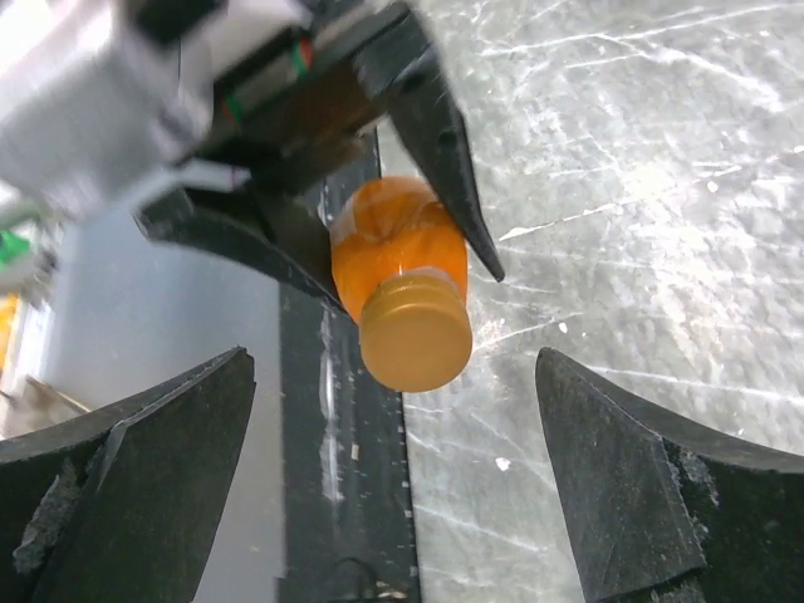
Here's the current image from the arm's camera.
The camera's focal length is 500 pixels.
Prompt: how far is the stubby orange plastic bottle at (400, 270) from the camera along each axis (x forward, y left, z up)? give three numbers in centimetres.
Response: 18.6, 0.4, 1.1

